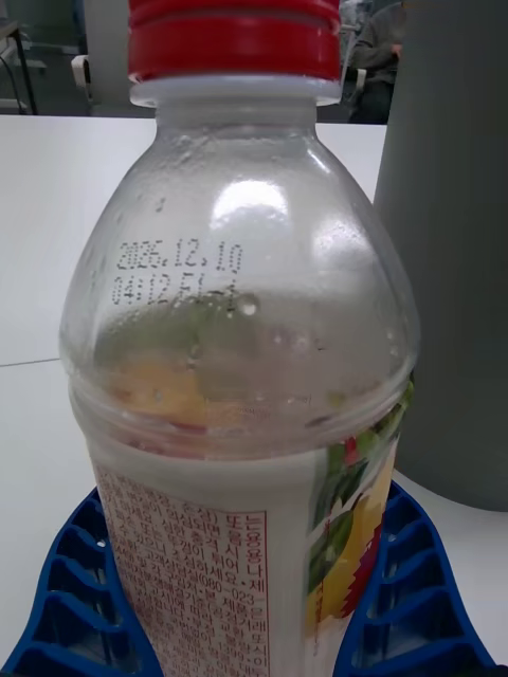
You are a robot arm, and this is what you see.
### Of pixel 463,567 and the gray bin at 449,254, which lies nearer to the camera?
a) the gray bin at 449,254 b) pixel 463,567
a

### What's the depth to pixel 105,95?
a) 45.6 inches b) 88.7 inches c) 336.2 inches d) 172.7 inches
b

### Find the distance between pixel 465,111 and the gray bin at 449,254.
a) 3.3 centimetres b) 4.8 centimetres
b

